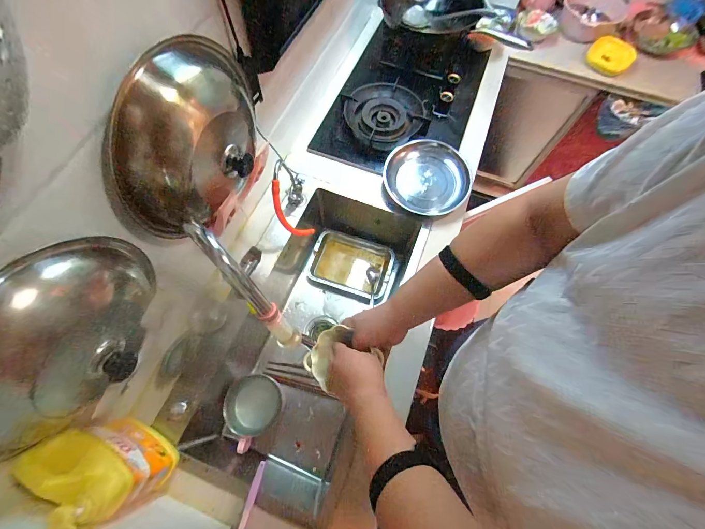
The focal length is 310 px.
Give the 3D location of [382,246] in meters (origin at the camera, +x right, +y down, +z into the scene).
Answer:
(0.097, -0.060, 1.004)

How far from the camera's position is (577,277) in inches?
11.62

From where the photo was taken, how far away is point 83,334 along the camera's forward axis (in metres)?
0.412

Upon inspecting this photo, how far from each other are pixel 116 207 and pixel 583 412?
0.609m

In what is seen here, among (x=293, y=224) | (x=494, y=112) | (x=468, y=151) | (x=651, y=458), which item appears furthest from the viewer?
(x=468, y=151)

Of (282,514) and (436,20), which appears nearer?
(282,514)

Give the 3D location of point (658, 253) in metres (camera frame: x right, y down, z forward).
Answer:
(0.222, -0.008, 0.224)

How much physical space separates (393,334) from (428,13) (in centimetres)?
116.2

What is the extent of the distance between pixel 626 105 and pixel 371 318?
1.398 m

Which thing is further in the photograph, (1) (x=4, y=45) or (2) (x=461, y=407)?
(2) (x=461, y=407)

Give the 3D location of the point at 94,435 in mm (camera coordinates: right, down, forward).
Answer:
(-410, 272, 491)

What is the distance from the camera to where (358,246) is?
1.025 meters

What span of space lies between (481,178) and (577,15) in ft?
2.374

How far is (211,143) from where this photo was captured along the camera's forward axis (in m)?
0.576

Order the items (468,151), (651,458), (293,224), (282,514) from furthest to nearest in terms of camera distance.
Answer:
(468,151)
(293,224)
(282,514)
(651,458)

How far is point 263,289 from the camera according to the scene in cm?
95.1

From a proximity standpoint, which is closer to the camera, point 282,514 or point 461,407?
point 461,407

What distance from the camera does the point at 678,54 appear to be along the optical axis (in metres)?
1.235

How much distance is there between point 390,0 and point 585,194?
111.8 centimetres

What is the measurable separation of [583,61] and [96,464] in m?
1.813

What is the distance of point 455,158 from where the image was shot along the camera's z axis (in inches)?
34.61

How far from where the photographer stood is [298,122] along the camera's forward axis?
1568 millimetres

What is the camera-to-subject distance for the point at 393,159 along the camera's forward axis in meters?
0.850
